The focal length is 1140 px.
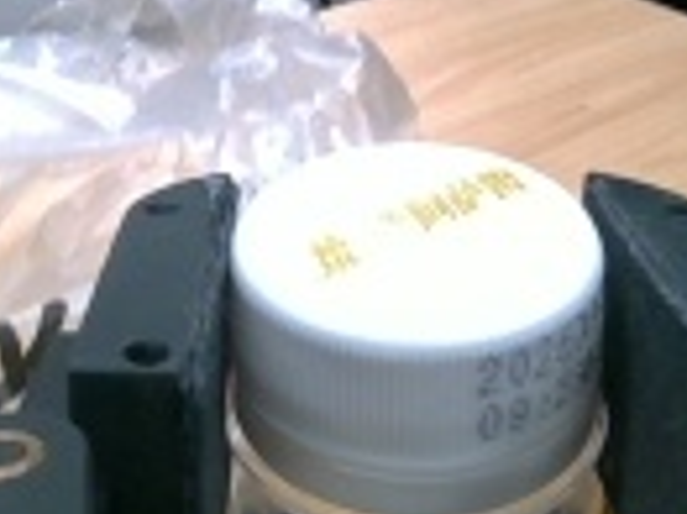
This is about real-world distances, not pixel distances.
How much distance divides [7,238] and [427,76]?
310 mm

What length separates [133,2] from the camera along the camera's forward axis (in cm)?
38.9

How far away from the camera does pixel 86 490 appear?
0.214 feet

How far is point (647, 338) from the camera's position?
0.084 metres

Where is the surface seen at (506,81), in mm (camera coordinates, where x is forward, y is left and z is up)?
(602, -85, 93)

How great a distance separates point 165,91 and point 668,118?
11.73 inches

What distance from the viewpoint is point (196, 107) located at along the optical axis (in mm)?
341

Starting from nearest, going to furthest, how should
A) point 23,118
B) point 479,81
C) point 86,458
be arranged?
point 86,458, point 23,118, point 479,81

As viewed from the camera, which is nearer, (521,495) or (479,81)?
(521,495)

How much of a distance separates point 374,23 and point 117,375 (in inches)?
24.04

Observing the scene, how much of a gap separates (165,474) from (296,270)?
0.017m

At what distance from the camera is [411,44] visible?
2.099 ft

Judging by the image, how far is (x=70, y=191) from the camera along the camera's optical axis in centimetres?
34.5

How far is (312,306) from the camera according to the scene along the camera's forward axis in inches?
3.01

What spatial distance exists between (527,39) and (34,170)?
0.365 metres

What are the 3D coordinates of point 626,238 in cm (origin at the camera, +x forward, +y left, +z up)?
(8.9, -2.2, 0.1)

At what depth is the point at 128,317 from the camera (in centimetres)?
7.7

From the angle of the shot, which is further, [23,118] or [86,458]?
[23,118]

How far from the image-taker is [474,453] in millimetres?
78

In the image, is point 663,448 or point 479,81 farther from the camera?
point 479,81

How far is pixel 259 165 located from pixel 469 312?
0.233m

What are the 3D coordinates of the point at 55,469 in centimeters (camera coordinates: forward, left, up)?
(6.7, 1.7, -1.2)

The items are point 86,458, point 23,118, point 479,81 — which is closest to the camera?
point 86,458
